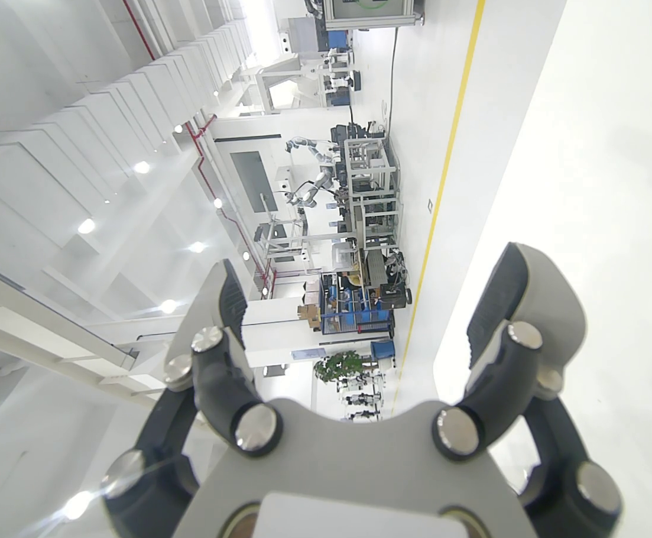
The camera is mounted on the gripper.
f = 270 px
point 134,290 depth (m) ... 5.2
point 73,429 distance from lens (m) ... 4.8
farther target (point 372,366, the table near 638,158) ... point 372,366
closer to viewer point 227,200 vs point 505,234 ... point 505,234
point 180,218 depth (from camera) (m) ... 5.5
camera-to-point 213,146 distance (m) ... 5.7
